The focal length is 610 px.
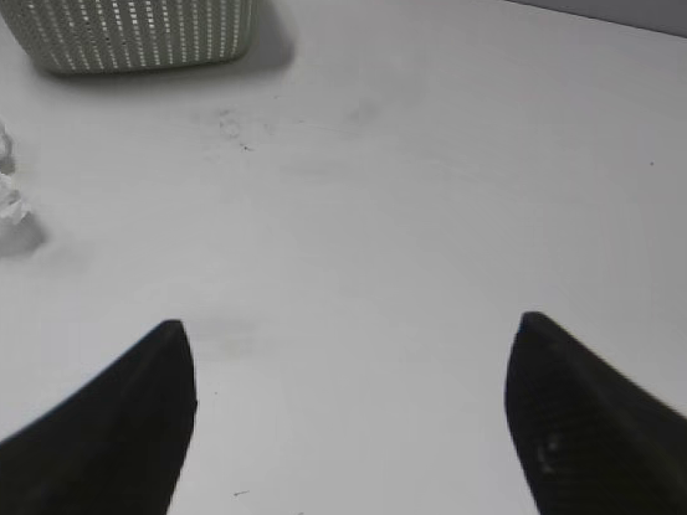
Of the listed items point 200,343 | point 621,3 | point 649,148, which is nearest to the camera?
point 200,343

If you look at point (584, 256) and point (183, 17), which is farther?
point (183, 17)

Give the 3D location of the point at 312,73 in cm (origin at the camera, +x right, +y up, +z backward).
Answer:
(-2.7, 15.7, -51.9)

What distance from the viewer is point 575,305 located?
1.301 feet

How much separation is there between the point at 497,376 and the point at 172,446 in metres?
0.283

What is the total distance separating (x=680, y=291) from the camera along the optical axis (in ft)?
1.349

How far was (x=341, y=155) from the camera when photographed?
1.518ft

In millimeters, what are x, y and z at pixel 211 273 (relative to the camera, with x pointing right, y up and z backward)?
(-83, -10, -389)

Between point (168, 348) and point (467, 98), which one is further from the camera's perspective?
point (467, 98)

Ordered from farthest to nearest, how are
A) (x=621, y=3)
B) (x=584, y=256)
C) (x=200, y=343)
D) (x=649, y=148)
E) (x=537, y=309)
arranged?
(x=621, y=3)
(x=649, y=148)
(x=584, y=256)
(x=537, y=309)
(x=200, y=343)

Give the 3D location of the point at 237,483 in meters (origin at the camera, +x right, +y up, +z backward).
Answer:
(-0.053, -0.114, -0.315)

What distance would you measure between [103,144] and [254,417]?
0.240m

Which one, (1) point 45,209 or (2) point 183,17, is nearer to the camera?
(1) point 45,209

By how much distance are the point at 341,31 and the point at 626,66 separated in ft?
0.885

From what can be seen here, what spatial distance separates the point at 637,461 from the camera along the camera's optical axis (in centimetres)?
7.3

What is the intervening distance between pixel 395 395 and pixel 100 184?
0.814 ft

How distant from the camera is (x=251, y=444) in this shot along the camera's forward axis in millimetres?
327

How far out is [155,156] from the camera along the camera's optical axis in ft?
1.463

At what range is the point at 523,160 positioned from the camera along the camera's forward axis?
0.477m

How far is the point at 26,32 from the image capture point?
17.55 inches

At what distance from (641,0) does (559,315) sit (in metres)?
0.376

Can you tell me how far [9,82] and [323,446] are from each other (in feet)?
1.227

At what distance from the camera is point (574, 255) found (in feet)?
1.386
